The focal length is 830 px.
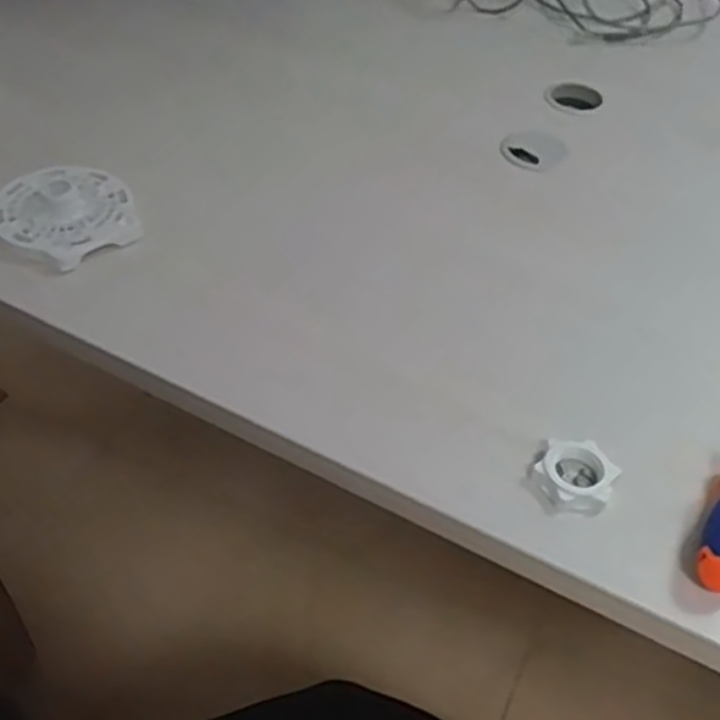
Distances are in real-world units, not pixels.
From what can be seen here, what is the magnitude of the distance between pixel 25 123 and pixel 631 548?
1105 millimetres

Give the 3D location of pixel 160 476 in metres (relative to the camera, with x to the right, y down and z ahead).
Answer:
(-0.360, 0.210, 1.490)

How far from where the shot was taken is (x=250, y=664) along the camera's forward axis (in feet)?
4.673

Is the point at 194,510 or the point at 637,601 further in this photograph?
the point at 194,510

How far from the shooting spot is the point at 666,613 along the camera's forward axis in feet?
1.614

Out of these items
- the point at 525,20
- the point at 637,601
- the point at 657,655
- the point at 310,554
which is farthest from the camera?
the point at 310,554

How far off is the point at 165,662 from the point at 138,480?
32.3 centimetres

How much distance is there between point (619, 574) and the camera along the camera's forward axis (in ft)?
1.662

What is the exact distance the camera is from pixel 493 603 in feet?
4.171

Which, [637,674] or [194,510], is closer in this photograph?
[637,674]

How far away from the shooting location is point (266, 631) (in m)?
1.431

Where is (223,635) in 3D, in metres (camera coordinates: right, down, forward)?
(-0.240, 0.485, 1.449)

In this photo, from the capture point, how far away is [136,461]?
58.56 inches

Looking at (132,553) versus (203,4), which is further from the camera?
(132,553)

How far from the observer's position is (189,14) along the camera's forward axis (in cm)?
114.6

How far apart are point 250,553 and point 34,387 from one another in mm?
471

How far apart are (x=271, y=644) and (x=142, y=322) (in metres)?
0.874

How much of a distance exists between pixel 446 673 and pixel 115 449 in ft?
2.263

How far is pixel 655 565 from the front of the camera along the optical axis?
1.678 feet

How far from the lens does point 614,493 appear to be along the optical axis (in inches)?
21.53

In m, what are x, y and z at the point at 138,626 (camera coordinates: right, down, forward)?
(-0.396, 0.477, 1.467)

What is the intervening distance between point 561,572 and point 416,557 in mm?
857

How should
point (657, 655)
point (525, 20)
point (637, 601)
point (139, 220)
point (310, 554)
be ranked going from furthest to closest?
1. point (310, 554)
2. point (657, 655)
3. point (525, 20)
4. point (139, 220)
5. point (637, 601)
